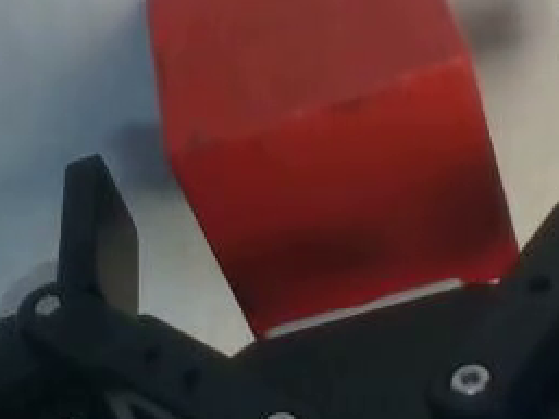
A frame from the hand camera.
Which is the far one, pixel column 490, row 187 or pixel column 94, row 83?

Pixel column 94, row 83.

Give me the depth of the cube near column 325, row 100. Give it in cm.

Around 20.6 cm.

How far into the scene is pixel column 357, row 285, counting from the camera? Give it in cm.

Around 22.8 cm.

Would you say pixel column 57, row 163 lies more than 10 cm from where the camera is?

Yes.

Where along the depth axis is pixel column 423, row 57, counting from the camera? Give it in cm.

Around 20.5 cm.

